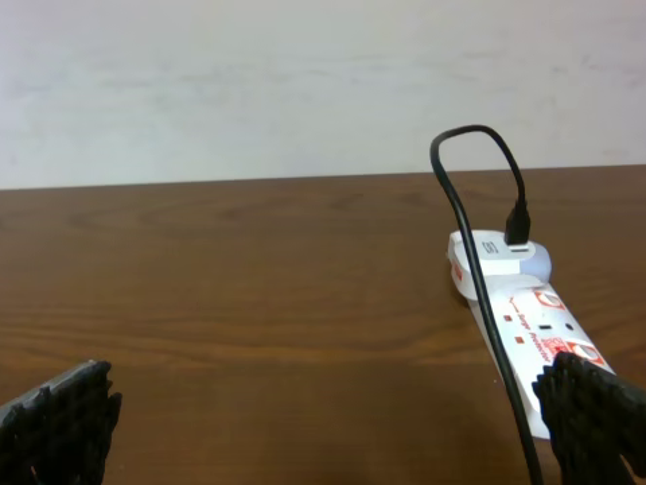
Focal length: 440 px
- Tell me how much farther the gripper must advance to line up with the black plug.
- Around 23.6 centimeters.
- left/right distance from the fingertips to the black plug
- Right by 15.1 centimeters.
